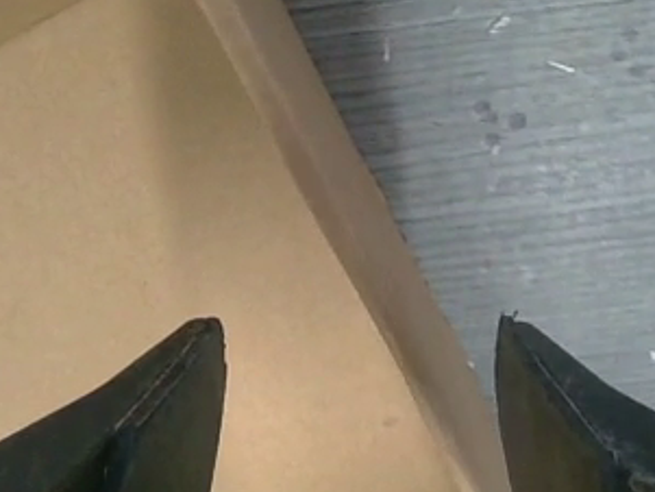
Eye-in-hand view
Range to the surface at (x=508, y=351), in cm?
Its depth is about 13.1 cm.

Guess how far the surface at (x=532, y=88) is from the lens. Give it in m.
Maybe 0.192 m.

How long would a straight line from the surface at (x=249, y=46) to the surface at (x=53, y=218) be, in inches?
Estimated: 3.8 in.

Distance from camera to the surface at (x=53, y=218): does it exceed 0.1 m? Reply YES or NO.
YES

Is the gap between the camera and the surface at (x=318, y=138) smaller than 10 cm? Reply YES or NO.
NO

